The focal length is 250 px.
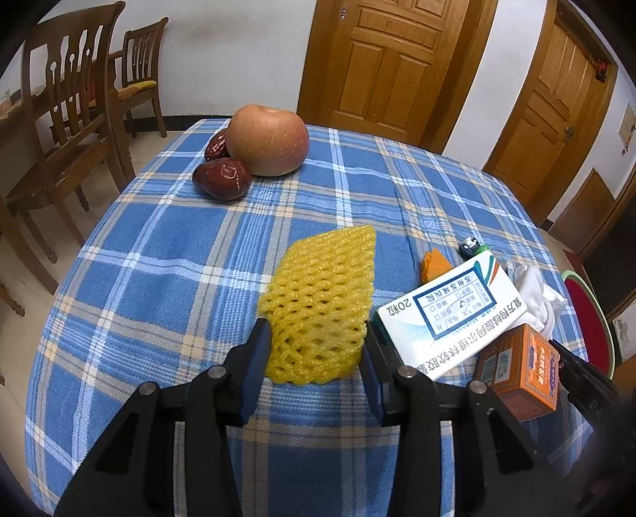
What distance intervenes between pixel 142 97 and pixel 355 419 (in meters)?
1.752

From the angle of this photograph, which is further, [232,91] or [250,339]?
[232,91]

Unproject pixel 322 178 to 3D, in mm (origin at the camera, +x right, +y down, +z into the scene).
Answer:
(7, -81, 225)

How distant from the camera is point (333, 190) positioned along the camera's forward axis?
0.216 meters

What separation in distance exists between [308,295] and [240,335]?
0.142ft

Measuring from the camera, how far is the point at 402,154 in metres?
0.300

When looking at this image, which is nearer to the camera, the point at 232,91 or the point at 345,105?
the point at 232,91

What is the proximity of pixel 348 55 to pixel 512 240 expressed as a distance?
5.220 ft

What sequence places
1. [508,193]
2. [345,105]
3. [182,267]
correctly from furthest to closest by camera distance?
1. [345,105]
2. [508,193]
3. [182,267]

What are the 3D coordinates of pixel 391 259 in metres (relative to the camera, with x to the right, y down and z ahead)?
(0.057, -0.002, 0.175)

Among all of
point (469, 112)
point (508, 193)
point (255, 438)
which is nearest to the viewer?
point (255, 438)

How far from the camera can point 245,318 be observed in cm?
13.0

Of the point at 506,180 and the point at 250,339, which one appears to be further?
the point at 506,180

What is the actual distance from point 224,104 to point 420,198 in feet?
5.271

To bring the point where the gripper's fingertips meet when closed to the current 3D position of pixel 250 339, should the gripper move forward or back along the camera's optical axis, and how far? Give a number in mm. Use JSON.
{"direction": "back", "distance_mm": 35}

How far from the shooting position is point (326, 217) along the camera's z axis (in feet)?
0.629

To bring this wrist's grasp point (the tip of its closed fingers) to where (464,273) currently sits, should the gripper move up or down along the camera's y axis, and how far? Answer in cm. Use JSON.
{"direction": "up", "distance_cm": 2.9}

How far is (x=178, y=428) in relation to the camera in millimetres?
86

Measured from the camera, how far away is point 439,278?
12.8 centimetres

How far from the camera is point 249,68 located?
1088 millimetres

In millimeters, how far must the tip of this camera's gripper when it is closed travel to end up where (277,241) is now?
68

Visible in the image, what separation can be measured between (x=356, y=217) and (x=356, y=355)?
4.79 inches

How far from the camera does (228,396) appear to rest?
6.8cm

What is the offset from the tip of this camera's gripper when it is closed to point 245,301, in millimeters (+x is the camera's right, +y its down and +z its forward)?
(-40, -13, 7)

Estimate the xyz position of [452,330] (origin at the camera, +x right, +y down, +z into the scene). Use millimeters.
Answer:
(73, 36, 112)

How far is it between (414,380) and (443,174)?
0.305m

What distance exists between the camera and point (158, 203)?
175 mm
